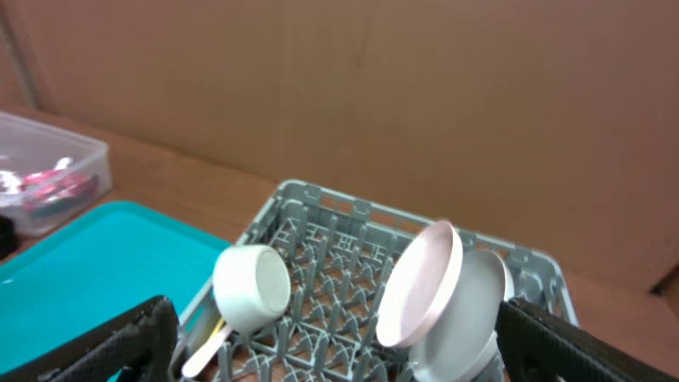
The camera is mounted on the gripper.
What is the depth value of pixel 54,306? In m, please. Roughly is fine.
0.48 metres

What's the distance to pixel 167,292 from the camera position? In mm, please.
526 millimetres

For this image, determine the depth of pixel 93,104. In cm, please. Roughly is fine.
86 centimetres

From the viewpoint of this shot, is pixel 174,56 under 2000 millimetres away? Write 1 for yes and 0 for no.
1

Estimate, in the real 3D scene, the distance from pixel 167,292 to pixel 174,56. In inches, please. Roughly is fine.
19 inches

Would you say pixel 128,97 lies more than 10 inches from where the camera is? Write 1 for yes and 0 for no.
1

